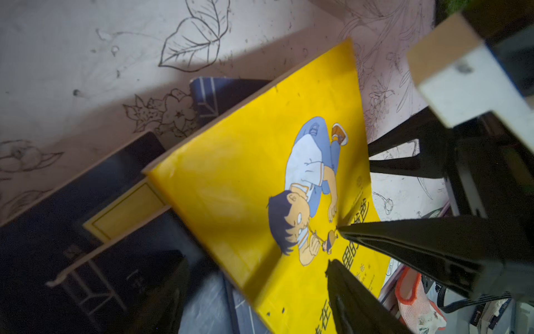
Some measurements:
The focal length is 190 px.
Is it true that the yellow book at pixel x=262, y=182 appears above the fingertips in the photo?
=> yes
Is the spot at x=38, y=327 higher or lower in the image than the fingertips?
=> lower
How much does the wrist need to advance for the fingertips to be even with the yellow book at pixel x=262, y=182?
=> 0.020m
